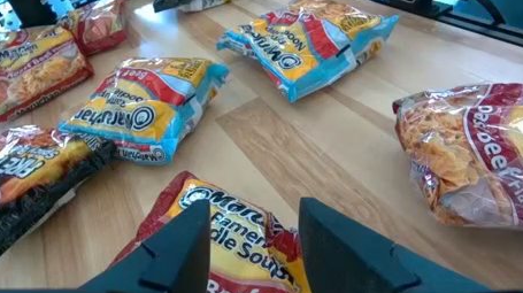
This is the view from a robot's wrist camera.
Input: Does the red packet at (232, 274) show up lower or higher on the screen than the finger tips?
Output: Lower.
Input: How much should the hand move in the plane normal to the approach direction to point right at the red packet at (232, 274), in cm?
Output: Left by 0.3 centimeters and down by 6.2 centimeters.
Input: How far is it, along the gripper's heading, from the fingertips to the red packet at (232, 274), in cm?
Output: 5.2 centimeters.
